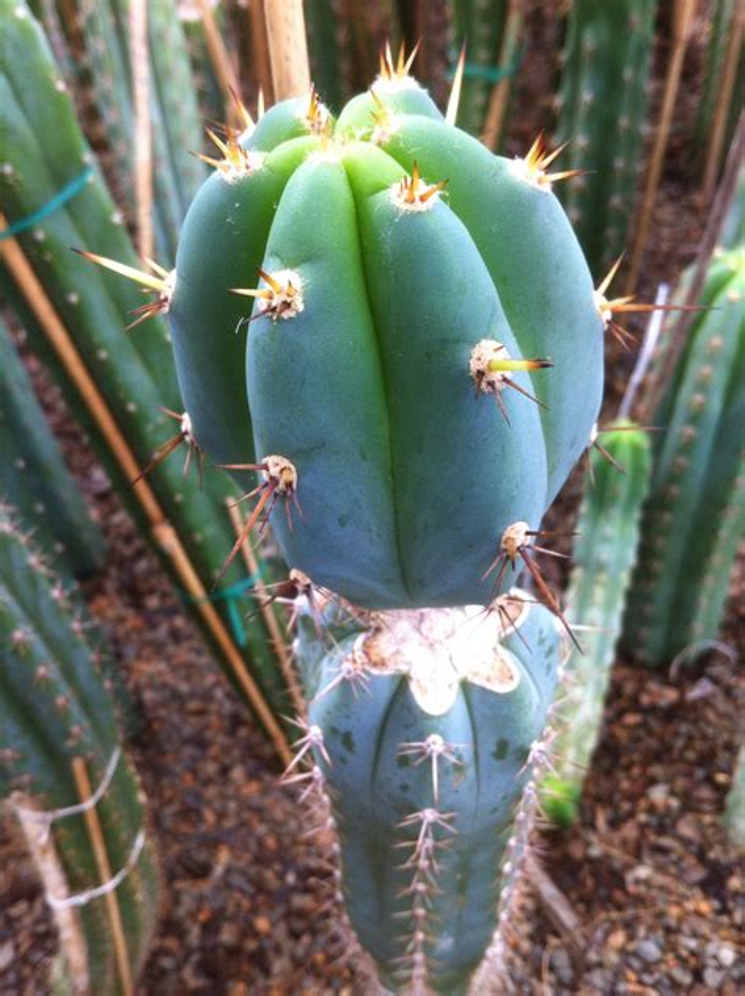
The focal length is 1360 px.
The cactus crown is at a depth of 35 centimetres.
Between pixel [467, 773] and pixel [703, 693], the one closer to the camera is pixel [467, 773].
Straight-line distance, pixel [467, 773] to the cactus crown at [385, 341]: 15 centimetres.
Measured from the camera, pixel [599, 256] is 82 centimetres away.
From the viewpoint of this photo, the bamboo stake at [104, 871] is 54 centimetres away.
